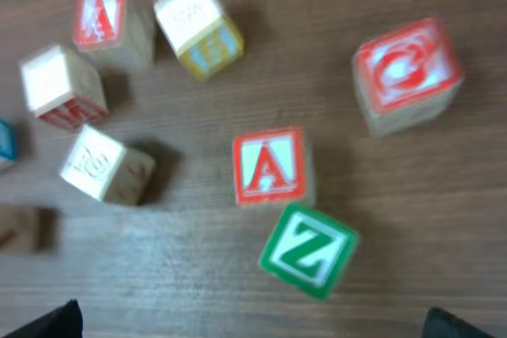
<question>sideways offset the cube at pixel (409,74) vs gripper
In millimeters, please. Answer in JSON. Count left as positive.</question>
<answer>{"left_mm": -62}</answer>
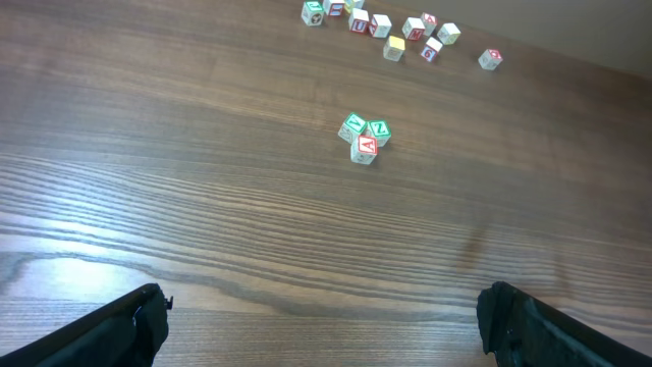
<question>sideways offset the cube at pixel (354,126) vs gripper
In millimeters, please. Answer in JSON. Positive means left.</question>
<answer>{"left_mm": -40}</answer>
